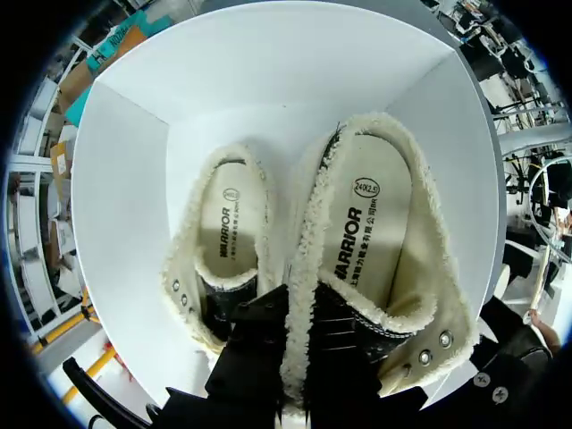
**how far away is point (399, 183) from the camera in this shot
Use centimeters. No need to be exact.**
Its depth is about 12cm.

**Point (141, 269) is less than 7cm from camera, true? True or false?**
false

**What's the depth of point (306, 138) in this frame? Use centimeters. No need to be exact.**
Close to 20cm.

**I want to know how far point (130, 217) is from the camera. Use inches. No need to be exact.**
It's roughly 5in from the lens.

